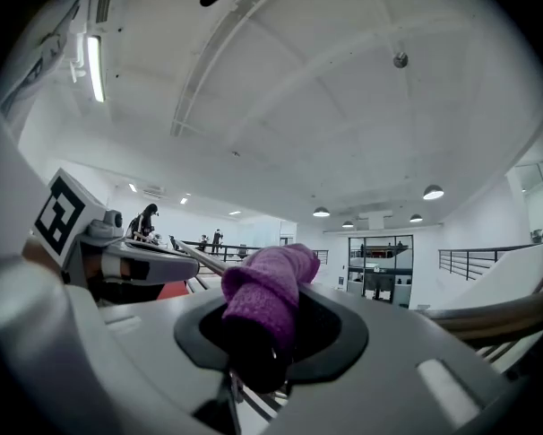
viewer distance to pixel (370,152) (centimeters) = 277.5
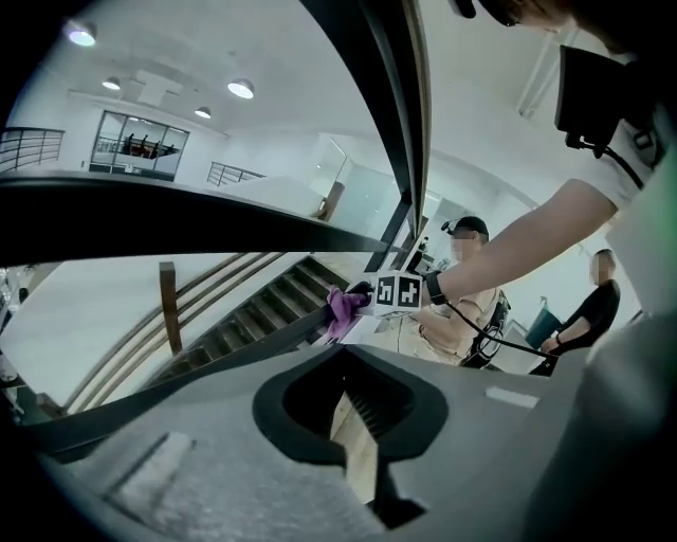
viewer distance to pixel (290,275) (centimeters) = 228.1
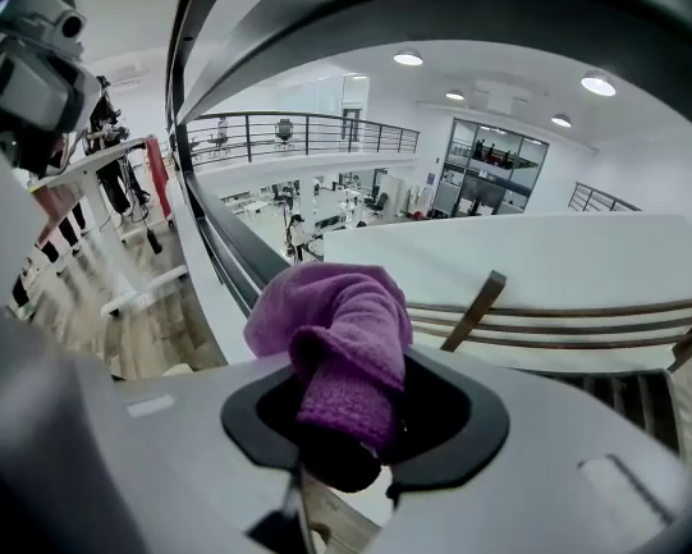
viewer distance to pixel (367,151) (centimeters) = 477.4
